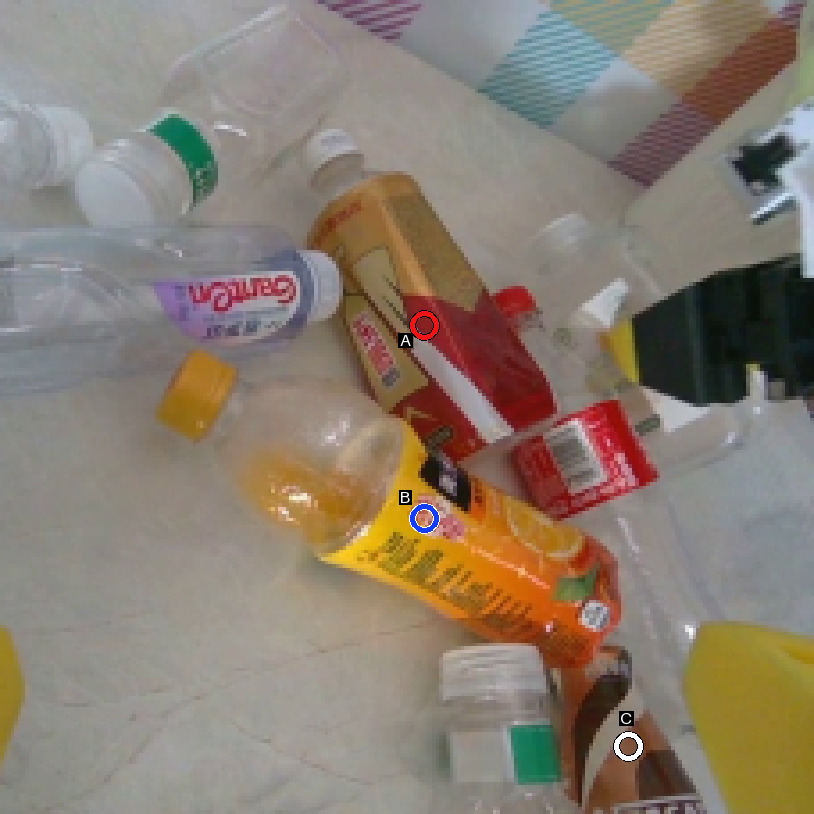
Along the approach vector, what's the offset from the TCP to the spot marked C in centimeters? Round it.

11

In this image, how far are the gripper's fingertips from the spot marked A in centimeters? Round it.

21

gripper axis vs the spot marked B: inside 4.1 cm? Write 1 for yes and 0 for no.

0

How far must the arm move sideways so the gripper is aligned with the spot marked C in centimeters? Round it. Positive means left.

-11

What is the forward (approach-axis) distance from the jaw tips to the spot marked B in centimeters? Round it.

13

